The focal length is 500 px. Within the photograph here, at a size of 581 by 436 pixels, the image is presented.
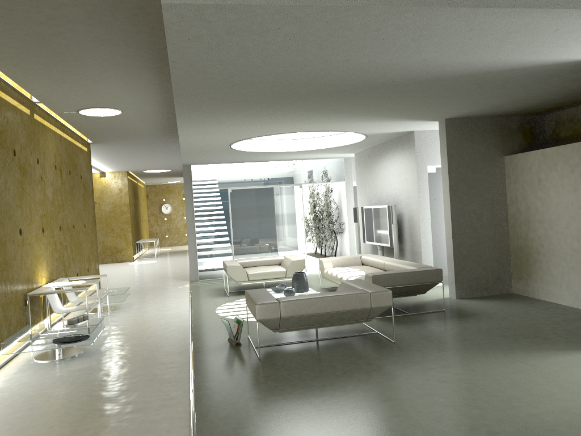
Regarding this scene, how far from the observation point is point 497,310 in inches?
261

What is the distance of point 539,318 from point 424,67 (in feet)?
11.4

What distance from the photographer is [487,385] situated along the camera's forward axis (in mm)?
4009

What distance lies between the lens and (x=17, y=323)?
6.01 meters

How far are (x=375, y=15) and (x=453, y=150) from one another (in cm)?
473

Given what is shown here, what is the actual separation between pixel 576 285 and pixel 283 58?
493 centimetres

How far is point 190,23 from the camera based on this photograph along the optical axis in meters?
3.13

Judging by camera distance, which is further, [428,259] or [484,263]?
[428,259]

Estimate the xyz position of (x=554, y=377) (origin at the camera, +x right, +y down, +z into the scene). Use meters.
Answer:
(2.15, 1.30, 4.10)

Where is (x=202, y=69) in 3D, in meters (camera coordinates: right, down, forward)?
(-0.72, -1.22, 4.14)

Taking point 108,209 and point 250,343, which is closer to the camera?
point 250,343

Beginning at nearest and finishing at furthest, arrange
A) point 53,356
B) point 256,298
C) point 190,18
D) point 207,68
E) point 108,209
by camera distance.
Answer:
1. point 190,18
2. point 207,68
3. point 256,298
4. point 53,356
5. point 108,209

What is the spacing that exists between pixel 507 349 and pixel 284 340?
237cm

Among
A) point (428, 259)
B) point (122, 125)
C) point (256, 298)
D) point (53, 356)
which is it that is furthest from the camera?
point (122, 125)

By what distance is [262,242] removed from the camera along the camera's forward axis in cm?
1199

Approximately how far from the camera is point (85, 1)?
13.4 ft

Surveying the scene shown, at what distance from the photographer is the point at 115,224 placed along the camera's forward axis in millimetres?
18180

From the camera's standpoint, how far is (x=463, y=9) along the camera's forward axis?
3.21 meters

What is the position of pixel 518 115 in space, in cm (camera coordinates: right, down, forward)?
(346, -156, 764)

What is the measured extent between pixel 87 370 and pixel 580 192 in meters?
6.09

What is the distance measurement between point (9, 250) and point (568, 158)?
6.96 meters

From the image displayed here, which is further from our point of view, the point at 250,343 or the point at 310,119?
the point at 310,119

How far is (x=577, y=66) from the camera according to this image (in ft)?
15.9
